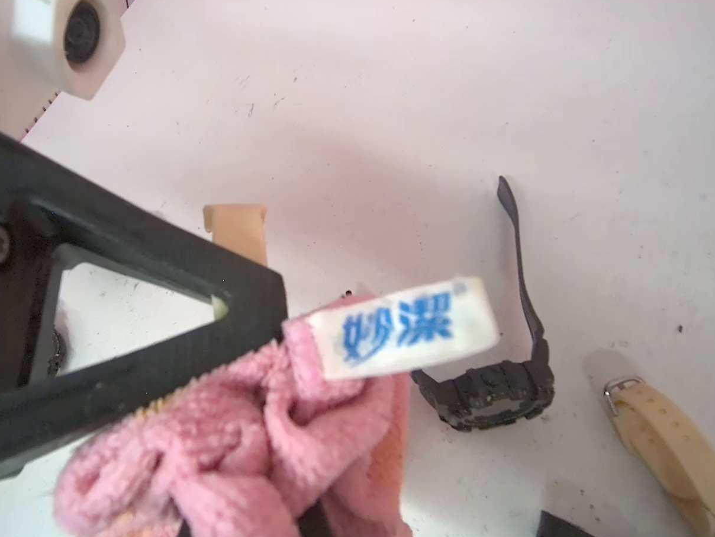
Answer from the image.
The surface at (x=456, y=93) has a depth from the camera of 36 cm.
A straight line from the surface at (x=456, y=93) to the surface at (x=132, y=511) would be 36 cm long.
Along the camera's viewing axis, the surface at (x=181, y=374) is 8 cm out.
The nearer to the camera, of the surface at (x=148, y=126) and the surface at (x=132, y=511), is the surface at (x=132, y=511).
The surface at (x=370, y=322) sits 8 cm from the camera.
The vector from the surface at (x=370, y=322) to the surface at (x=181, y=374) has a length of 4 cm.
